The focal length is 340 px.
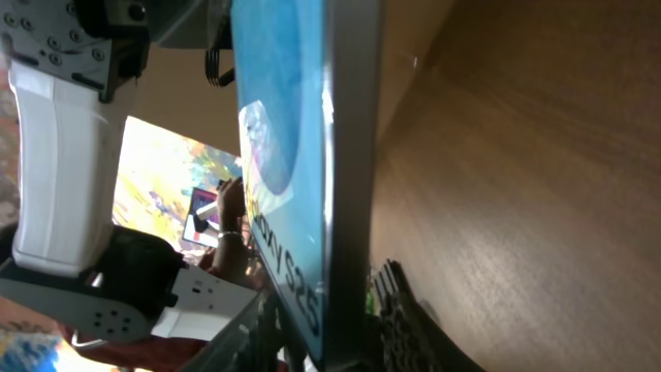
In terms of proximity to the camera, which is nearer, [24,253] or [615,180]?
[24,253]

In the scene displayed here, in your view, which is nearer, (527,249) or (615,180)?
(615,180)

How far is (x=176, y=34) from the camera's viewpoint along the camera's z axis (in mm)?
109

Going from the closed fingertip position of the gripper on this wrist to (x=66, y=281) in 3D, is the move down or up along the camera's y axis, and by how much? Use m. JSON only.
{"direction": "down", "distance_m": 0.048}

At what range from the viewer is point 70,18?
0.610ft

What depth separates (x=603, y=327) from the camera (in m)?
0.292

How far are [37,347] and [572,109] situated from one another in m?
3.671

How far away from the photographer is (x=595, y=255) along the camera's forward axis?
31.6 cm

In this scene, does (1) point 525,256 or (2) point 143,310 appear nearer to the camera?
(2) point 143,310

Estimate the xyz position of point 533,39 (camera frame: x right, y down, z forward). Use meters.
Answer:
(0.299, -0.210, 0.482)

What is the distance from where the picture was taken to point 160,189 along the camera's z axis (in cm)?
257.5

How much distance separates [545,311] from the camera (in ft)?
1.126

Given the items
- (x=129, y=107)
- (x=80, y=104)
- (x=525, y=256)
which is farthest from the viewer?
(x=525, y=256)

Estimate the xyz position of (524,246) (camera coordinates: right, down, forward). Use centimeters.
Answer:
(23.0, 7.2, 39.0)

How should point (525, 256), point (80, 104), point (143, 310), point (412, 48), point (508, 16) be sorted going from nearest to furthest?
point (80, 104) → point (143, 310) → point (525, 256) → point (508, 16) → point (412, 48)

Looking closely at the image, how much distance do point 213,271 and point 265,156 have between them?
358 mm

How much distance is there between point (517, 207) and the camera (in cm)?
41.7

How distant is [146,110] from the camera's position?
77.5 cm

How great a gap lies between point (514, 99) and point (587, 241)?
23.4 centimetres

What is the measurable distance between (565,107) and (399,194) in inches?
14.06

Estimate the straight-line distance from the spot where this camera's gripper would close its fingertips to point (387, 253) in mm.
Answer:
601

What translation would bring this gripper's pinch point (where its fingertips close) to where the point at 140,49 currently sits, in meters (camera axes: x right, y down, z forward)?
(-0.132, -0.131, 0.141)

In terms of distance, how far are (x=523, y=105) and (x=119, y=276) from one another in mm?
526

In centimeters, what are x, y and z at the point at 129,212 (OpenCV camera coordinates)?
(-155.9, 21.7, 262.5)

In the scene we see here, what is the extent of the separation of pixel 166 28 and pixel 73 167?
0.634 feet

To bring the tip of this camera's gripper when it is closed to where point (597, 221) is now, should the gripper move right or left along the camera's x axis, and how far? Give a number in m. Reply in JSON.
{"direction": "right", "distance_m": 0.263}

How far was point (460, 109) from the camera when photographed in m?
0.600
